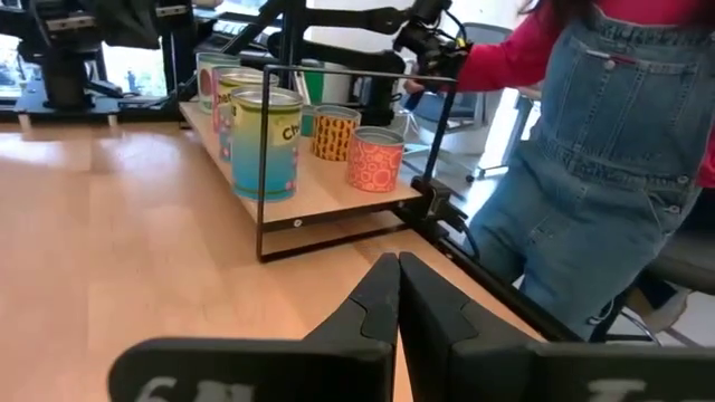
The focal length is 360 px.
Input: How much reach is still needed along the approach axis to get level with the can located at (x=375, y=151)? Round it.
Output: 30 centimetres
